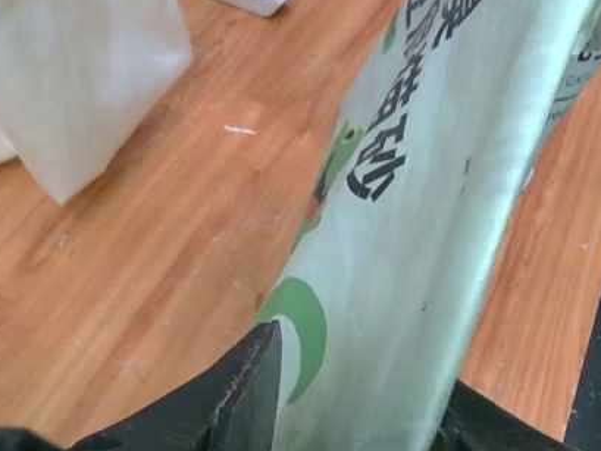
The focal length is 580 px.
<question>In the direction the gripper is pointing, how far off is the bag at x=25, y=34?
1: 35.8 cm
2: 19.5 cm</question>
<answer>2: 19.5 cm</answer>
<question>Which side would I find the bag at x=25, y=34 on relative to my fingers, left or right?
1: right
2: left</question>
<answer>2: left</answer>
